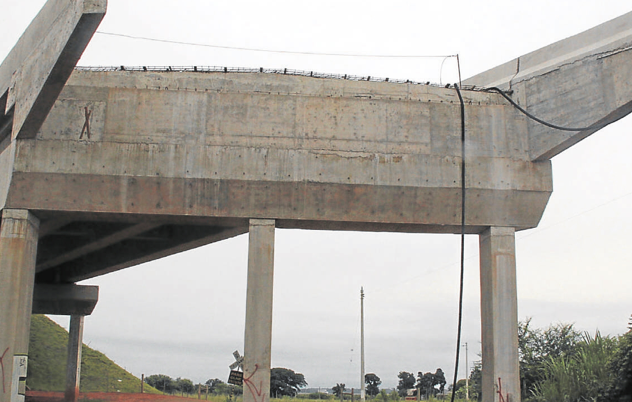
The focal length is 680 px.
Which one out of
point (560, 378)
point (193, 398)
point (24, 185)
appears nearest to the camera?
point (24, 185)

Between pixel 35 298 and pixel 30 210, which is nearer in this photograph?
pixel 30 210

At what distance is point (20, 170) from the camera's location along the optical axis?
59.1 ft

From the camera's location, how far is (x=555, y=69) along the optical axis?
1929 cm

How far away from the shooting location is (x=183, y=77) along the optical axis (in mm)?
19268

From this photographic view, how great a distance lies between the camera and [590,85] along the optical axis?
60.2ft

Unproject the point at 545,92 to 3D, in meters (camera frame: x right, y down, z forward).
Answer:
(6.46, -3.04, 19.40)

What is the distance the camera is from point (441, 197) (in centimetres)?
1909

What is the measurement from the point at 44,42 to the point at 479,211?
12529 mm

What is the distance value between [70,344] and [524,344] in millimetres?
26253

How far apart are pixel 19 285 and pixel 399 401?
74.6 feet

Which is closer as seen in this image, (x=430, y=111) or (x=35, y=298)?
(x=430, y=111)

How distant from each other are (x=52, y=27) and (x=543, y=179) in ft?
45.4

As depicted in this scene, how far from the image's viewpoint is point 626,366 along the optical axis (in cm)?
2661

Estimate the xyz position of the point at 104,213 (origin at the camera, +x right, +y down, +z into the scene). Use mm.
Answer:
(-5780, 336, 18294)

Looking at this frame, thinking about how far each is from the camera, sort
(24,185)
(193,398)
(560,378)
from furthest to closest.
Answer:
(193,398), (560,378), (24,185)

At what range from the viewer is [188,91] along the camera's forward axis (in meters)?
19.1

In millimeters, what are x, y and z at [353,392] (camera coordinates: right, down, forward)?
(2136, 10896, 38434)

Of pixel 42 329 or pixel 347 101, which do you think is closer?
pixel 347 101

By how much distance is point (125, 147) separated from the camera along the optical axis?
18.4m

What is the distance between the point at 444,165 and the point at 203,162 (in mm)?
6741

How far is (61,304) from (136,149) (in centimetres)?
2225

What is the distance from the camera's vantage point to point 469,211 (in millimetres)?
19237
